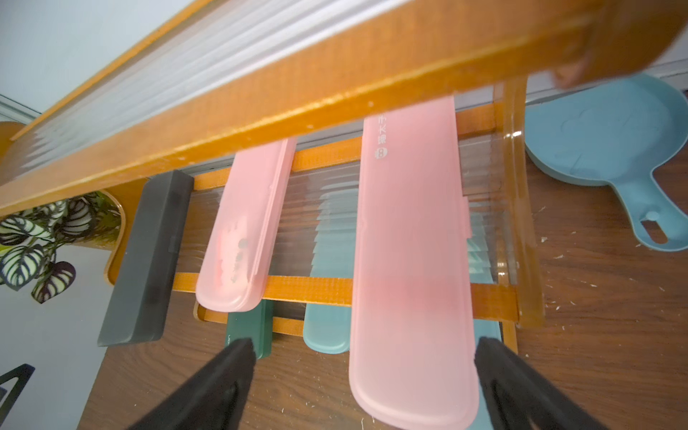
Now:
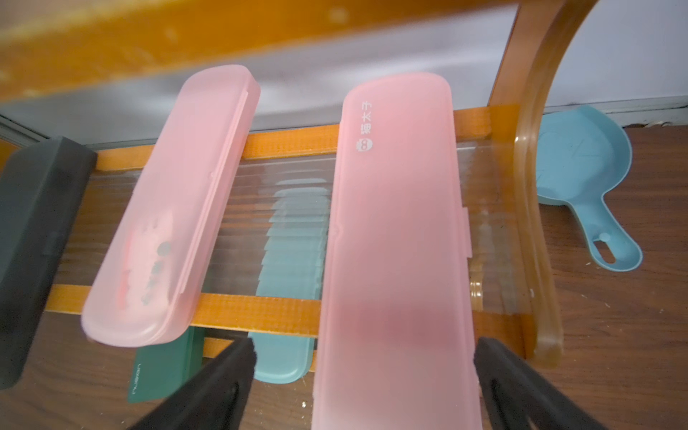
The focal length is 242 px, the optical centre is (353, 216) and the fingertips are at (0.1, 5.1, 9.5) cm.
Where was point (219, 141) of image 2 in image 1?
[274, 160]
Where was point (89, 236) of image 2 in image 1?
[194, 238]
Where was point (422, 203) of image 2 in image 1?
[428, 197]
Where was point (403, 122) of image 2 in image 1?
[414, 129]
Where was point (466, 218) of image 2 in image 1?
[466, 206]
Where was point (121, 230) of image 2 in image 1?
[214, 232]
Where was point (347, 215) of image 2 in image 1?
[369, 211]
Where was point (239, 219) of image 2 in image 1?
[292, 219]
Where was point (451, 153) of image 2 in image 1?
[453, 151]
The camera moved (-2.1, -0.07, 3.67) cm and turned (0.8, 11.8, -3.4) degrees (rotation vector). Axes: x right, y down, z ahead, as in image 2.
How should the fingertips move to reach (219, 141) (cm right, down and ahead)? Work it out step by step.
In image 1: (274, 160)
Lens distortion: small, but non-square pixels can throw off triangulation
Estimated depth ≈ 18.2 cm
Right of the camera ≈ -10.1 cm
Down from the camera ≈ -5.3 cm
From the fingertips = (right, down, depth) − fingertips = (-10.1, -5.3, 18.2) − (0.1, 5.1, 9.5) = (-10.2, -10.4, 8.7) cm
Between the fingers? no
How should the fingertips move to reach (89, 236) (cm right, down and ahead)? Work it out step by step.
In image 1: (194, 238)
Lens distortion: small
Corrected for the turn = (194, 238) rotated by (-0.8, -11.8, 3.4) degrees = (108, 233)
Disparity in x = 108 − 89 = 19 px
Pixels from centre = 108 − 353 = -245 px
Depth = (focal length × move right − pixels from centre × move ahead) ÷ disparity = (242 × (-2.1) − (-245) × 3.67) ÷ 19 = (-508.2 − (-899.15)) ÷ 19 = 390.95 ÷ 19 = 20.6 cm
Right of the camera ≈ -22.6 cm
Down from the camera ≈ 1.6 cm
From the fingertips = (right, down, depth) − fingertips = (-22.6, 1.6, 20.6) − (0.1, 5.1, 9.5) = (-22.7, -3.5, 11.1) cm
Between the fingers? no
